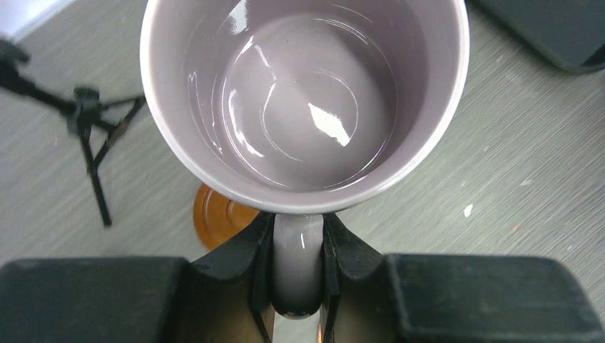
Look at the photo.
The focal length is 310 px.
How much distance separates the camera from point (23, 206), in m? roughly 0.356m
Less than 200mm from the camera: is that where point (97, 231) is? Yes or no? no
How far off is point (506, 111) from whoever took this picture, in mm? roughly 324mm
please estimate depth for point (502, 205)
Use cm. roughly 30.7cm
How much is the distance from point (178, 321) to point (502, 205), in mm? roughly 345mm
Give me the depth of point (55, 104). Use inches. roughly 10.9in
